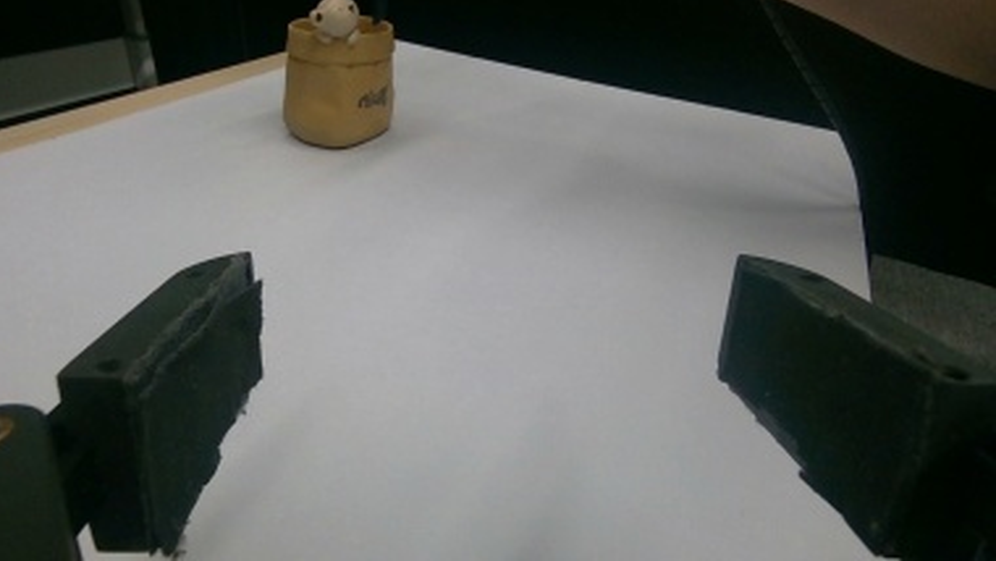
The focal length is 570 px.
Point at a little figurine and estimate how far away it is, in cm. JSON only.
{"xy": [334, 17], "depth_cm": 35.7}
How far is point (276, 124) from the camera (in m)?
0.44
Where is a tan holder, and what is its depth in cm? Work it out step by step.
Location: (336, 103)
Opposite edges: (336, 148), (340, 40)
Span in pixels = sqrt((340 - 336)^2 + (148 - 40)^2) = 108 px
Real span: about 7.3 cm
Depth = focal length * real span / span in pixels = 570 * 7.3 / 108 = 38.5 cm
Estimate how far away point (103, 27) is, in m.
1.55
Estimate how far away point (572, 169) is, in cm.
40.6
